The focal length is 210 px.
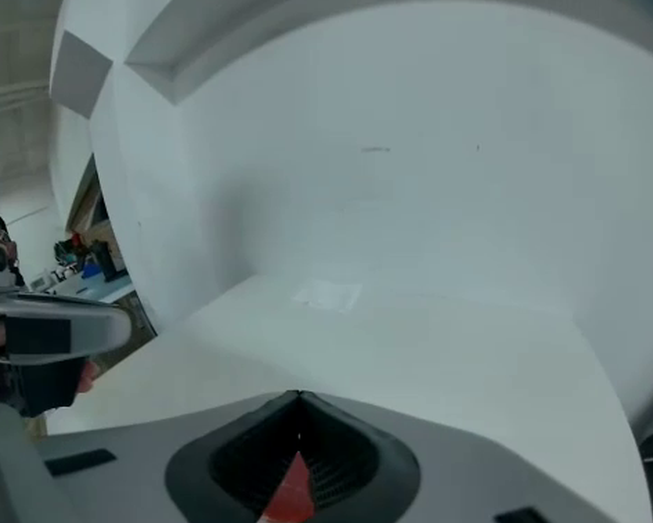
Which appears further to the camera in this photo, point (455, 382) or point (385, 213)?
point (385, 213)

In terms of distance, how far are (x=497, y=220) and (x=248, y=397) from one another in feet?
1.549

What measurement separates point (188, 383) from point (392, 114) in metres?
0.539

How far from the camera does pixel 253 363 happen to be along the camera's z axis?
0.276 metres

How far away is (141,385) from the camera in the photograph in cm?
21.5

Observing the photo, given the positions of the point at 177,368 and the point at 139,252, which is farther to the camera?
the point at 139,252

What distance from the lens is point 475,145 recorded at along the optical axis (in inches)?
11.41

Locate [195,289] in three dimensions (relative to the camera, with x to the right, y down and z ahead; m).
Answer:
(-0.453, 0.091, 0.639)

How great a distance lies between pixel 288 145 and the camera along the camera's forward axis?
421 mm

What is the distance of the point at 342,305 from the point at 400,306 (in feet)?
0.370

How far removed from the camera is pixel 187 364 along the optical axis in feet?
0.871

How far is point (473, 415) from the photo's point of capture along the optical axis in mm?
177

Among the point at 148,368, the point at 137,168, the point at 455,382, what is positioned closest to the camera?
the point at 455,382

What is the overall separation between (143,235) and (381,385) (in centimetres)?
68.1

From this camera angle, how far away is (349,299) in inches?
16.56

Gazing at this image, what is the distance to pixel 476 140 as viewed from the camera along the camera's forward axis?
0.286m

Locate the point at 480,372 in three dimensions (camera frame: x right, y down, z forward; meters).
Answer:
(0.216, 0.145, 0.230)

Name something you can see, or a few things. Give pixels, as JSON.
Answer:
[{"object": "meat", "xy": [291, 487]}]
